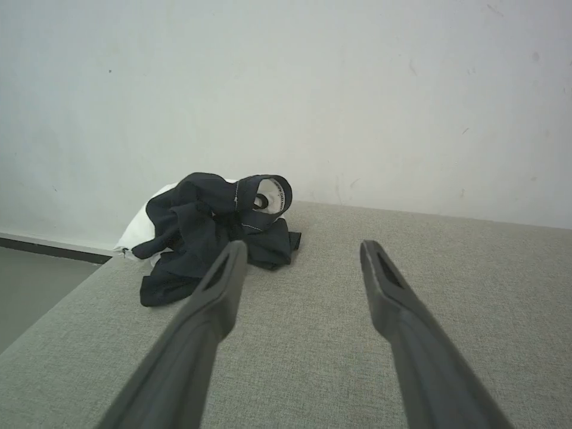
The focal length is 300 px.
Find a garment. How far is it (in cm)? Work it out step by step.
Pixel: (211, 212)
Edge pixels: (132, 253), (291, 202)
Span in the image = √((291 − 132)² + (253 − 202)²) = 167 px
Actual span ≈ 18.7 cm
Depth = focal length × actual span / span in the image = 300 × 18.7 / 167 = 33.6 cm
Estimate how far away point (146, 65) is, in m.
0.625
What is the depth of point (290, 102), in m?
0.607
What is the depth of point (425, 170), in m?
0.615
